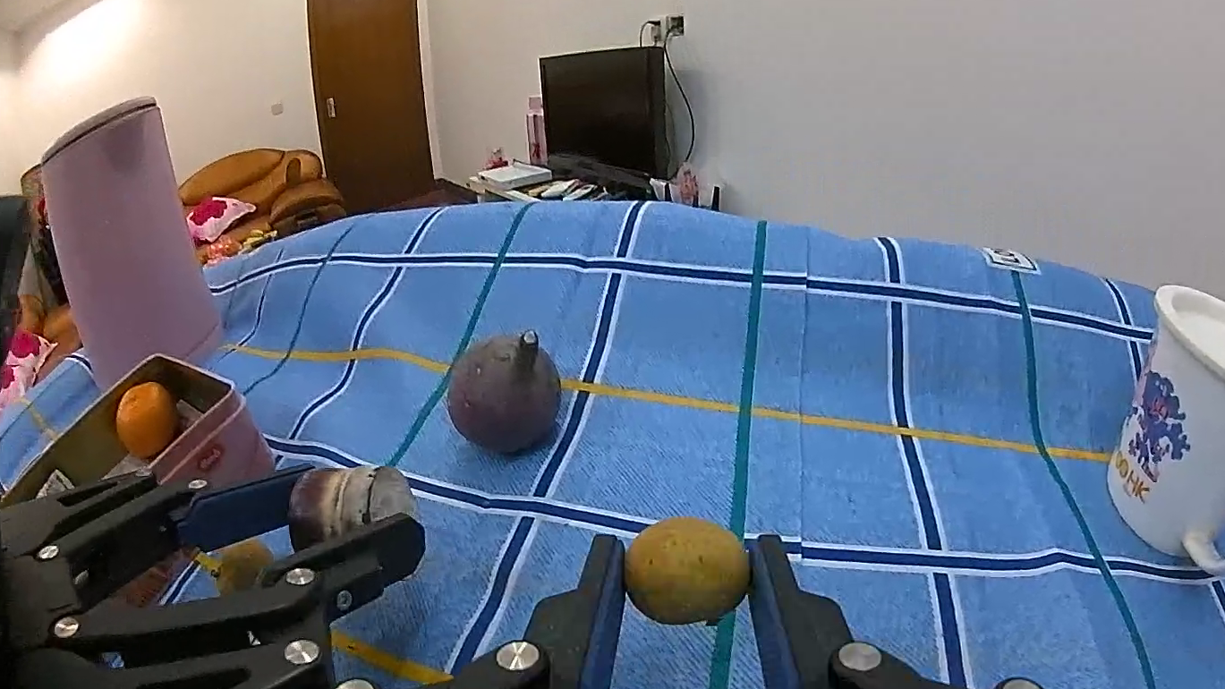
If this photo were printed on thin paper and held up to a light, would the small yellow-brown fruit at (x=244, y=565) look to the right or left of the yellow fruit at (x=687, y=568) when seen from the front?
Answer: left
Rotate the picture 90 degrees clockwise: which edge, top or bottom, is the small yellow-brown fruit at (x=244, y=565) now closer to?
Answer: top
